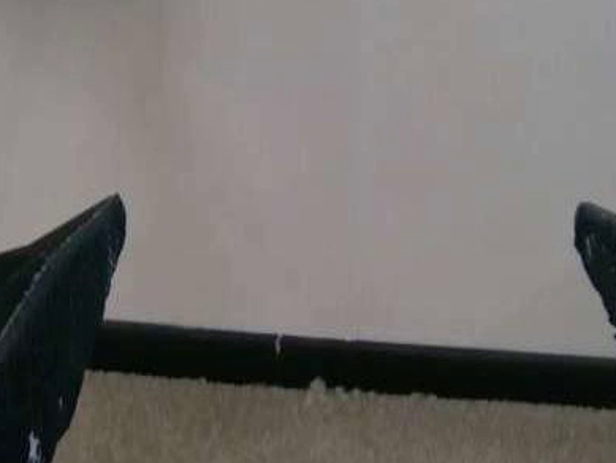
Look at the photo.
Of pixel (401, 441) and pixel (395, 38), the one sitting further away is pixel (401, 441).
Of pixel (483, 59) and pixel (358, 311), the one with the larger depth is pixel (358, 311).
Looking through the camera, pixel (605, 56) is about 45.5 cm away.
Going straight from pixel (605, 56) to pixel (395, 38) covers 18.7 cm.
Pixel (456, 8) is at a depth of 43.8 cm.
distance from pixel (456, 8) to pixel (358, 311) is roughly 24.9 cm
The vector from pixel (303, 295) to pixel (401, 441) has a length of 15.5 cm.
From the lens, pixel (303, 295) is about 54.9 cm away.
